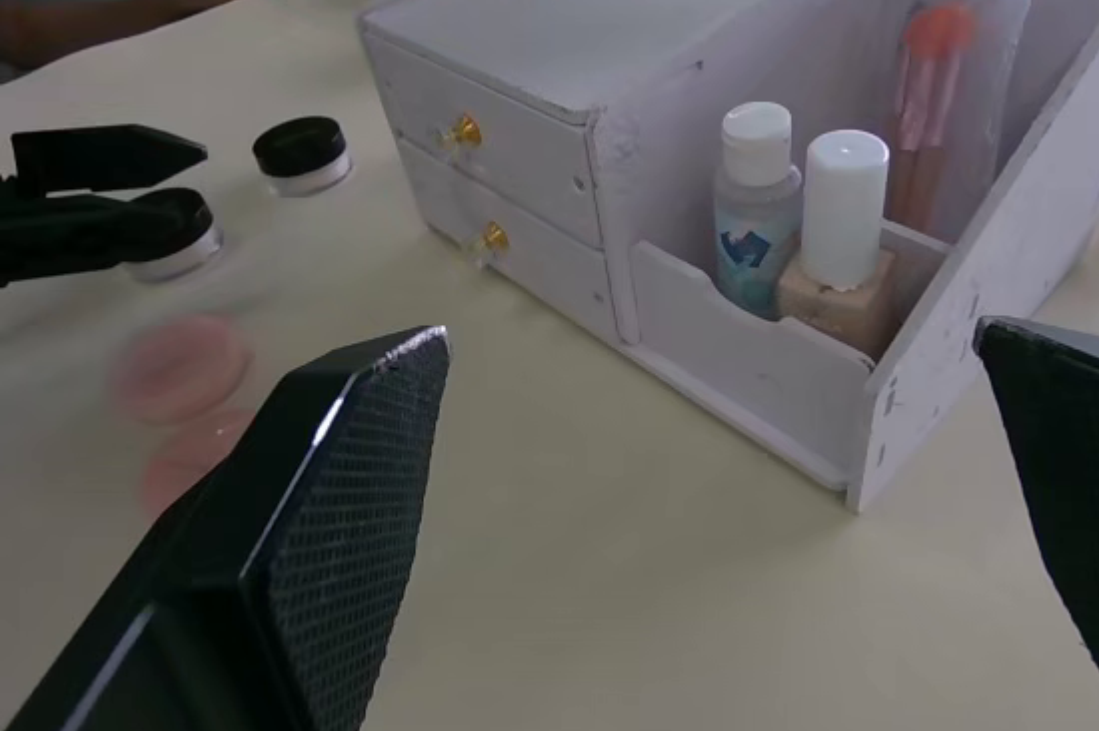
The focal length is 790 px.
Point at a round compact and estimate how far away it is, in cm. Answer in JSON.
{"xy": [304, 158], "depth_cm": 46.4}
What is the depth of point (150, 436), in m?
0.325
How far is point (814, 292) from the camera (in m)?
0.258
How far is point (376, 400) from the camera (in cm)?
7.8
